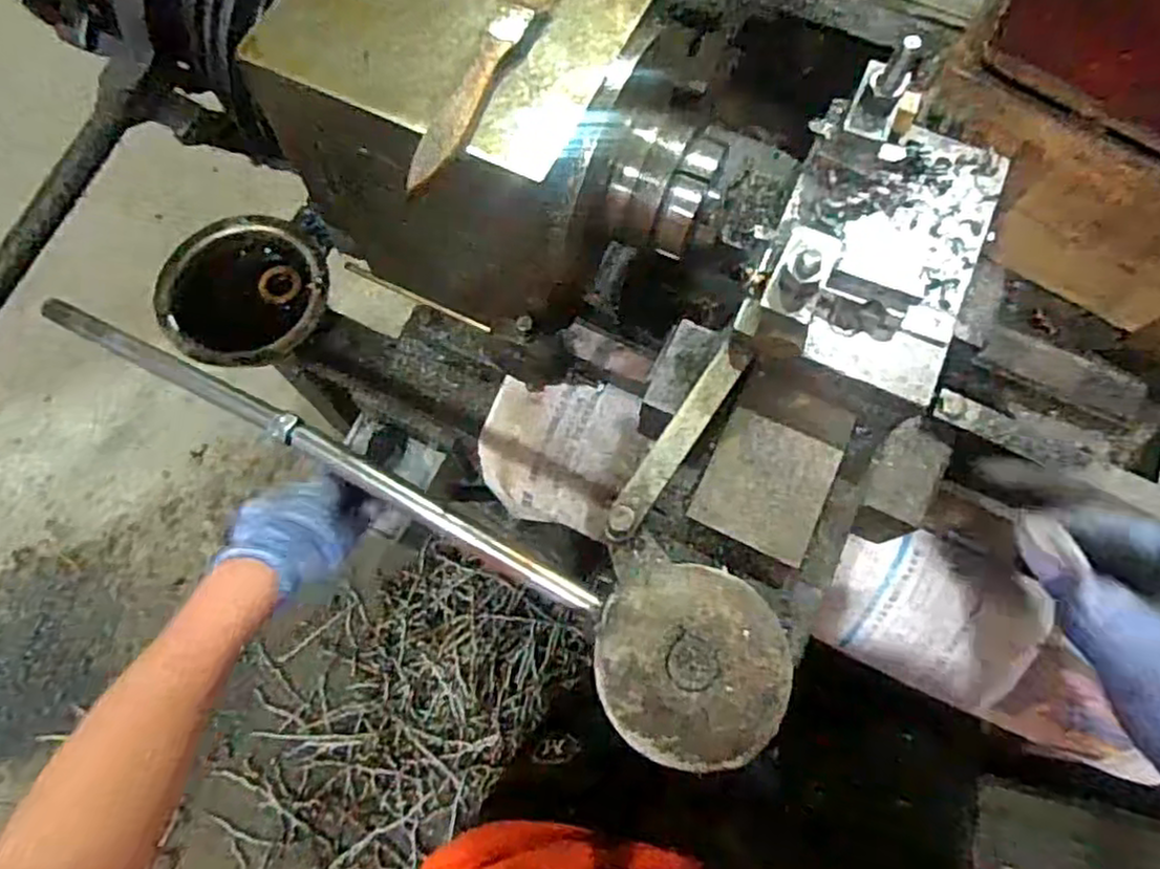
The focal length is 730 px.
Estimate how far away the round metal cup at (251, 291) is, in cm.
60.4
